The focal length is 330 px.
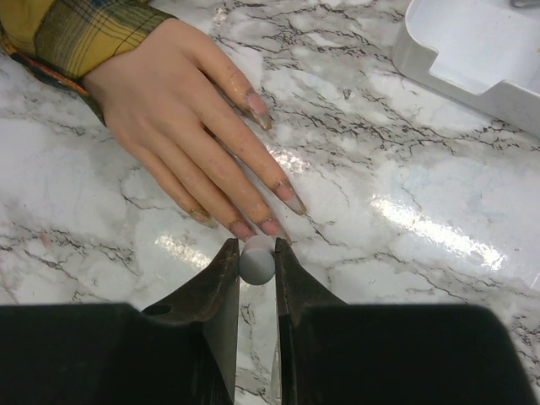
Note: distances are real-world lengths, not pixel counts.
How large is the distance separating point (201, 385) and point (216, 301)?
0.020 meters

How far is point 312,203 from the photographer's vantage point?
205mm

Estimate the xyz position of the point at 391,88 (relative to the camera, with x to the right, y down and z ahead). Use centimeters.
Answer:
(7.2, -7.1, 20.1)

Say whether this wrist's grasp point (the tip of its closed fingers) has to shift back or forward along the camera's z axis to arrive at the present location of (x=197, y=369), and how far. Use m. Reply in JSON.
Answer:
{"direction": "back", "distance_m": 0.090}

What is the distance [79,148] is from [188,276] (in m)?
0.120

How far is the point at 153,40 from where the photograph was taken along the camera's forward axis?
0.190 m

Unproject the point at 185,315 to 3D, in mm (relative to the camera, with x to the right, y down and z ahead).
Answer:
(-19, 24, 70)

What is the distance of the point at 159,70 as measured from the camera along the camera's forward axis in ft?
0.616

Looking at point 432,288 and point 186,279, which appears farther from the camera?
point 186,279

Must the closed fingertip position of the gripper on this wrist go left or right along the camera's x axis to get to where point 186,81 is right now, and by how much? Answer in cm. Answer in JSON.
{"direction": "left", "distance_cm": 4.3}

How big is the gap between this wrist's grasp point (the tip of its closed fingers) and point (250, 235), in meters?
0.055

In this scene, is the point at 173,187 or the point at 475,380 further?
the point at 173,187

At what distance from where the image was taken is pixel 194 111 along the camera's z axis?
0.190m

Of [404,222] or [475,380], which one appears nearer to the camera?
[475,380]

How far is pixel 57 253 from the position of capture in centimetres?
23.2

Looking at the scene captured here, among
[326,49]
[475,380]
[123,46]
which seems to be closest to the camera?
[475,380]

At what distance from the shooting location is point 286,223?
0.207 meters

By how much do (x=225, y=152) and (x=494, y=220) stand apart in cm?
16.0

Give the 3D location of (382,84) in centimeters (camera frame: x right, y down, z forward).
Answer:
(6.8, -7.3, 20.2)

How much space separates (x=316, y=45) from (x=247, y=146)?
8.2 cm

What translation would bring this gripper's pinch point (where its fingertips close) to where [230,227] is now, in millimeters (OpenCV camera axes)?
(-19, -6, 54)

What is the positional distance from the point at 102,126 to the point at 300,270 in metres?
0.194

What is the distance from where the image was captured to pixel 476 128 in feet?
0.631

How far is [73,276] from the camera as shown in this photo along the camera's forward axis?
0.752 ft

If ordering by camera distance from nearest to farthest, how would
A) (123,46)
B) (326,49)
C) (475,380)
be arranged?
(475,380) → (123,46) → (326,49)

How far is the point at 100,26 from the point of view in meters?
0.188
